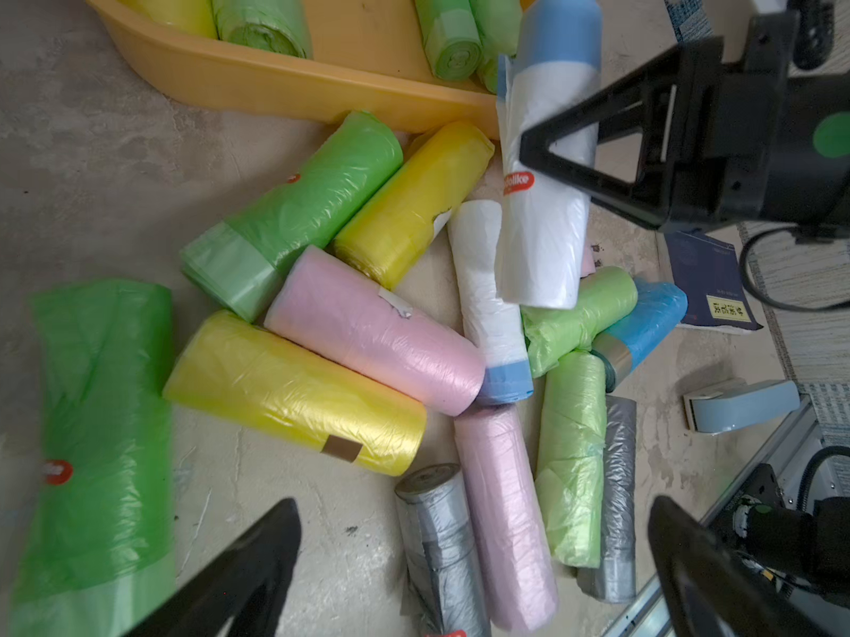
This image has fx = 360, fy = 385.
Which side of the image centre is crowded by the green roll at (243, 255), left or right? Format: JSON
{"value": "left"}

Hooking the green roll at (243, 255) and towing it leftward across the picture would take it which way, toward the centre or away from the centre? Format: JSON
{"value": "away from the centre"}

